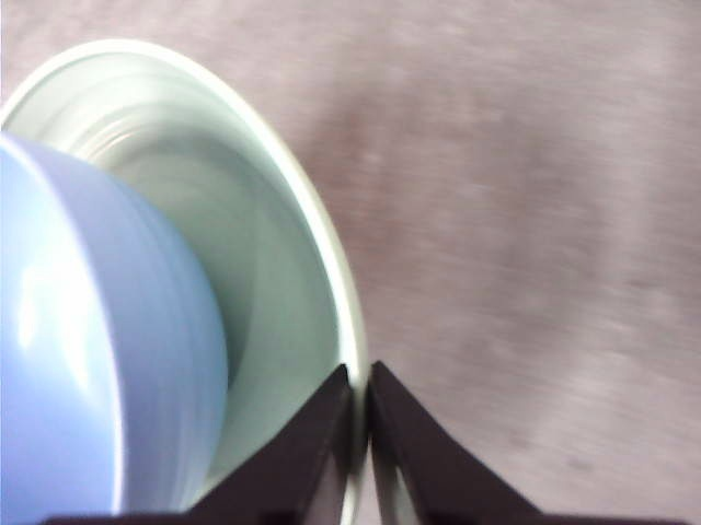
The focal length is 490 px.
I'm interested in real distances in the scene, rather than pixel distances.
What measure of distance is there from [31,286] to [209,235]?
6.7 cm

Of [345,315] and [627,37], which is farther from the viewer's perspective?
[627,37]

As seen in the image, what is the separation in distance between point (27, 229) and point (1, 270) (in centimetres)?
1.9

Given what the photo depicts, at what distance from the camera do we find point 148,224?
0.416ft

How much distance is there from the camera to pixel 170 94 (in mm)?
151

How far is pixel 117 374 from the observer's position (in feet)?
0.322

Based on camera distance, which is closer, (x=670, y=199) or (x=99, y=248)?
(x=99, y=248)

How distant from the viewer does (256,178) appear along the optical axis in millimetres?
148

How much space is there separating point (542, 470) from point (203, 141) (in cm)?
18.8

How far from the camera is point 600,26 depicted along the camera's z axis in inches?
9.59

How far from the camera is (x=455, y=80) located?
0.273 m

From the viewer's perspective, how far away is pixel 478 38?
0.272 metres

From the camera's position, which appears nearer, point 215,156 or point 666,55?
point 215,156

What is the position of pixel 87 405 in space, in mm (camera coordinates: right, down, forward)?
(-92, 49, 168)

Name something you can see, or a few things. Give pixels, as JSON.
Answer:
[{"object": "bowl", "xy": [100, 362]}]

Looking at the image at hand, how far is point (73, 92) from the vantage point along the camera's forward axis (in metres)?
0.161

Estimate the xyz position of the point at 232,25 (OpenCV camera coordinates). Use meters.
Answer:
(-0.093, -0.173, 0.364)

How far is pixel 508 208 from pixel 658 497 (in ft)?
0.444
